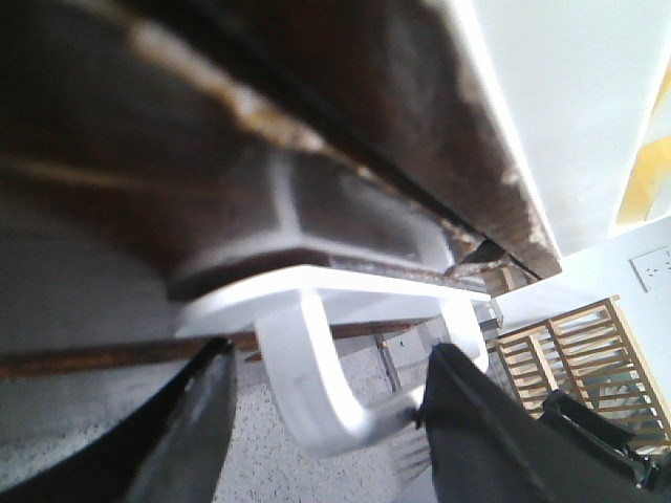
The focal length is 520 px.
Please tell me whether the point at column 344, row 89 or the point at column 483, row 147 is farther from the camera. the point at column 483, row 147
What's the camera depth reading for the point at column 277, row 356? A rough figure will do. approx. 0.09 m
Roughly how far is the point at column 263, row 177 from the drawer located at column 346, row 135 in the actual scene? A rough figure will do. approx. 0.01 m
